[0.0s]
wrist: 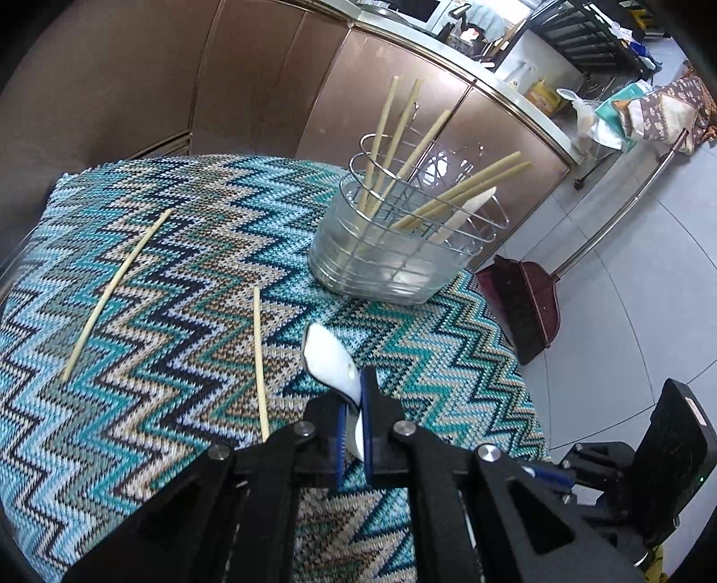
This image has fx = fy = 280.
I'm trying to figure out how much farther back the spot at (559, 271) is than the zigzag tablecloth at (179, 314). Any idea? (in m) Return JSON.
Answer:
{"value_m": 0.42}
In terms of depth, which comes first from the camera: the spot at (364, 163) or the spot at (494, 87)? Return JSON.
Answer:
{"value": "spot at (494, 87)"}
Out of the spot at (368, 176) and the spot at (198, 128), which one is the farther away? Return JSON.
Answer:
{"value": "spot at (198, 128)"}
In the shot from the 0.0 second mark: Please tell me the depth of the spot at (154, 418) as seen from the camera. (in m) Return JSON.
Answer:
{"value_m": 0.14}
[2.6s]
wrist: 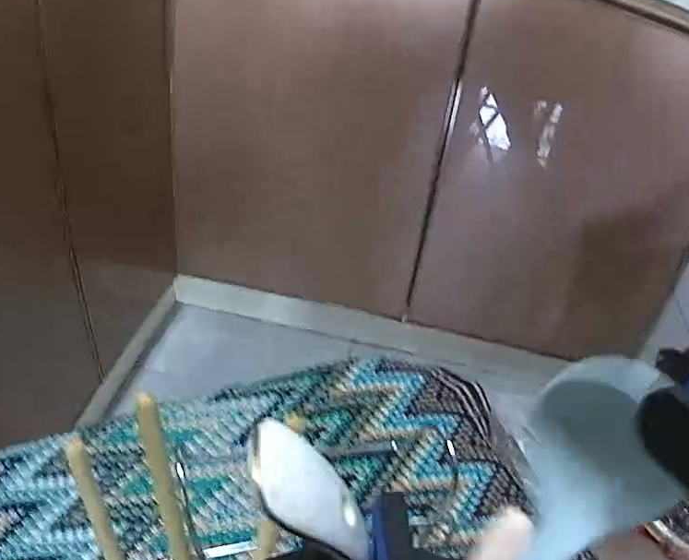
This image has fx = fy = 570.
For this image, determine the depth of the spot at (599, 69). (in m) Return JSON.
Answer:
{"value_m": 0.72}
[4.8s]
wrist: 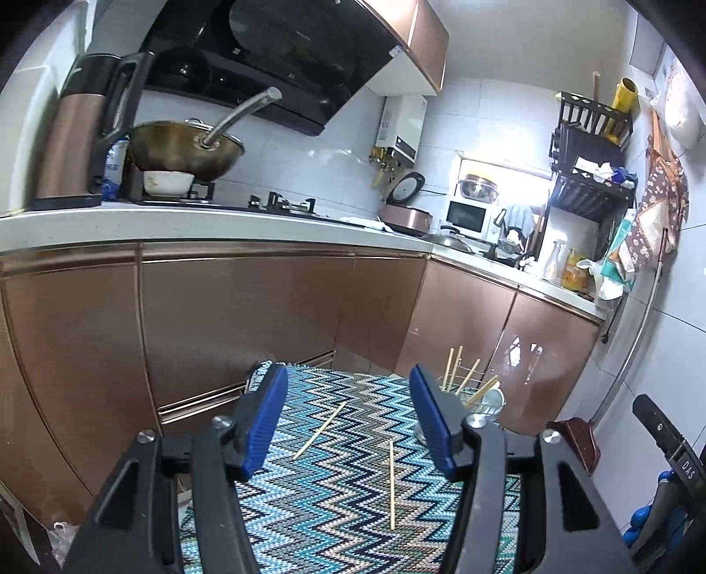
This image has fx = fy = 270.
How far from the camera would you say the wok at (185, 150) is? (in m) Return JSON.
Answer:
{"value_m": 0.44}
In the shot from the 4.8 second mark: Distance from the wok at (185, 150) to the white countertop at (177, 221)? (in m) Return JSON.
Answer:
{"value_m": 0.23}
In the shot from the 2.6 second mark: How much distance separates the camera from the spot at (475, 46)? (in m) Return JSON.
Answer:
{"value_m": 0.75}
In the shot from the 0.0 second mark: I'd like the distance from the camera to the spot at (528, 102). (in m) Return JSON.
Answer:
{"value_m": 0.57}
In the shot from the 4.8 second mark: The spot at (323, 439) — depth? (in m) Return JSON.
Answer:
{"value_m": 0.44}
